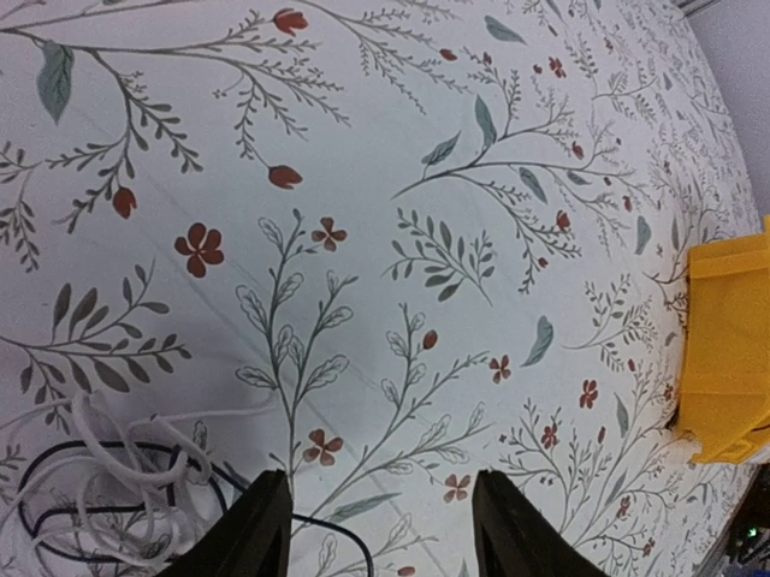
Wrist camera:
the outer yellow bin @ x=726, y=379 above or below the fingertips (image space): above
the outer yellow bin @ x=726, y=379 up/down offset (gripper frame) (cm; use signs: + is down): 6.1
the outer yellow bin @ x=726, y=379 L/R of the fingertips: right
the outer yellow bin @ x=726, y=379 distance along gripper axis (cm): 9.6
